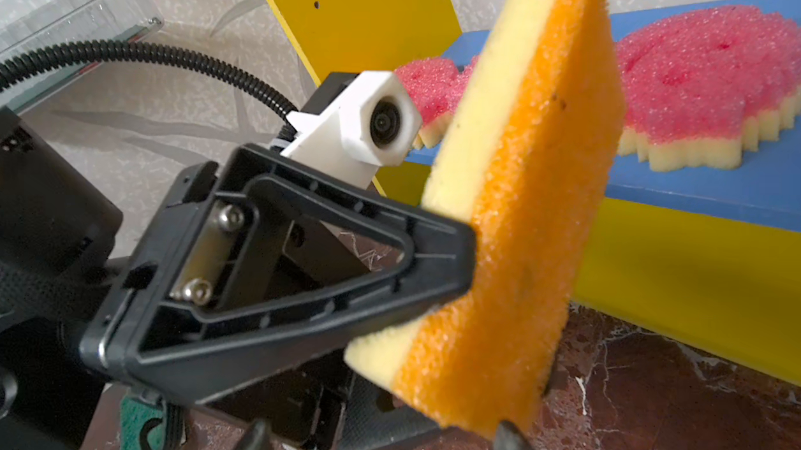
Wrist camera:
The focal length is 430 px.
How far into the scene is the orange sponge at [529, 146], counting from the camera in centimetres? 9.7 cm
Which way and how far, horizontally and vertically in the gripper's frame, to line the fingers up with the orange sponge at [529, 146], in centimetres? 3.6 cm to the right / 5.2 cm up
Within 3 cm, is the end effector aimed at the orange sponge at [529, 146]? no
